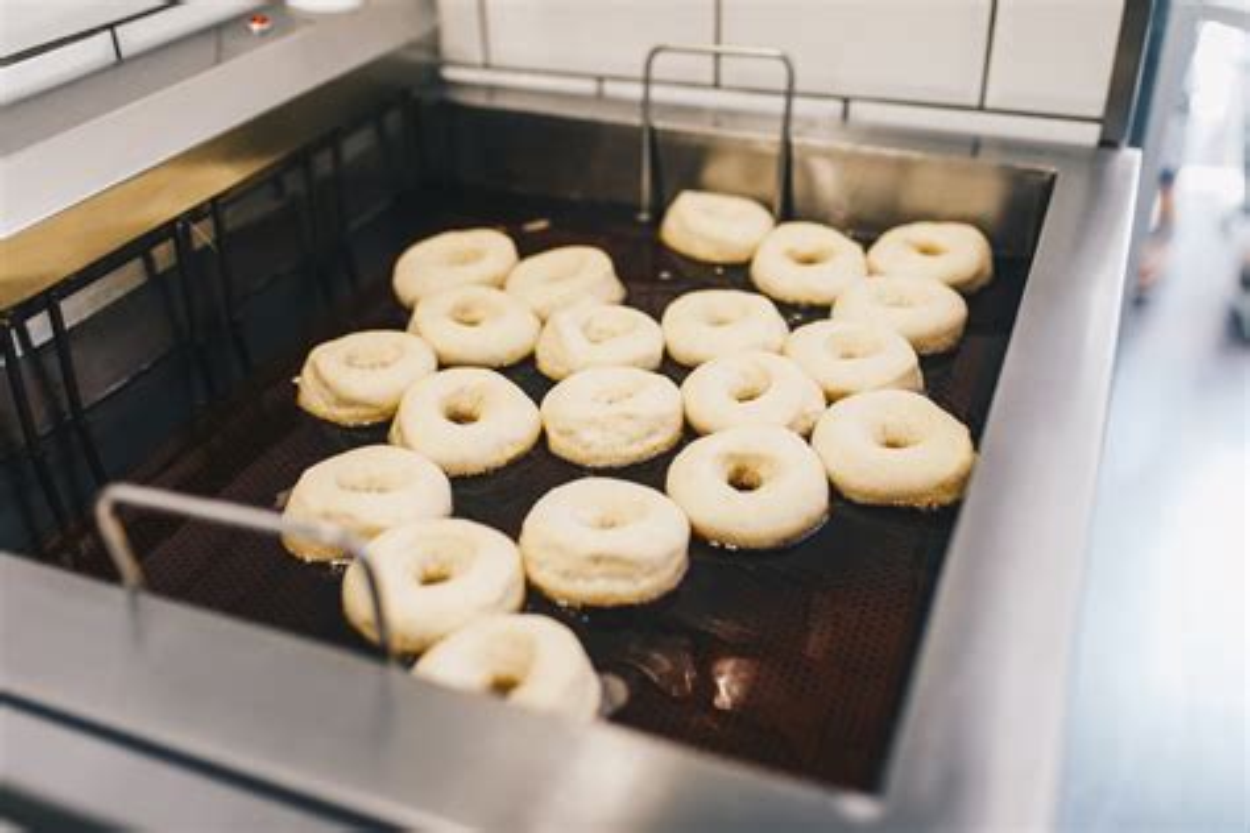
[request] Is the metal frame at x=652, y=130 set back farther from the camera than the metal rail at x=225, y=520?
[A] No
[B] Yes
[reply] B
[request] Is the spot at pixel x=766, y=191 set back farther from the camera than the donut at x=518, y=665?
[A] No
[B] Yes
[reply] B
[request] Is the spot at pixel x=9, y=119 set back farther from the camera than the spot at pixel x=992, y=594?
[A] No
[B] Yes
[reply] B
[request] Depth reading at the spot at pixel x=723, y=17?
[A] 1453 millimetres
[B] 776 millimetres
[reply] A
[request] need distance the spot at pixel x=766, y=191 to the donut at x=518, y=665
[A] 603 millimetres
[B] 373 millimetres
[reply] A
